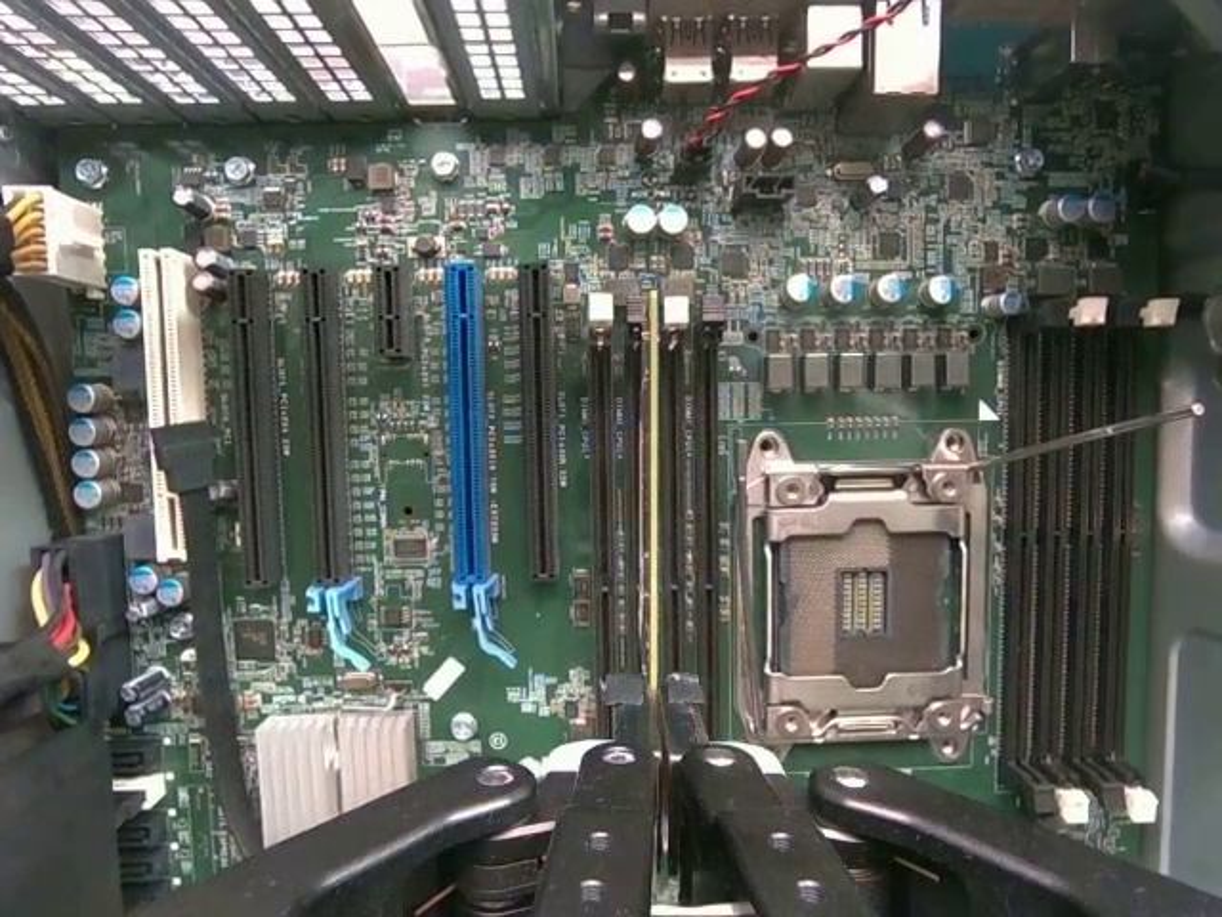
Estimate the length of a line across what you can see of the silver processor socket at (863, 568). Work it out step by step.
Real size: about 8.4 cm
Edge pixels: (863, 465), (863, 740)
Size in the image = 740 - 465 = 275 px
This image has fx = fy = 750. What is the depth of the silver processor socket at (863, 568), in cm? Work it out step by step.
Distance = focal length * real size / size in the image = 750 * 8.4 / 275 = 22.9 cm
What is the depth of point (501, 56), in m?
0.18
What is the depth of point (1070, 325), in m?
0.21
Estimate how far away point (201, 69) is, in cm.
18.2
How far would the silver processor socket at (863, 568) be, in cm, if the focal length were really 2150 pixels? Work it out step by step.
Distance = focal length * real size / size in the image = 2150 * 8.4 / 275 = 65.7 cm
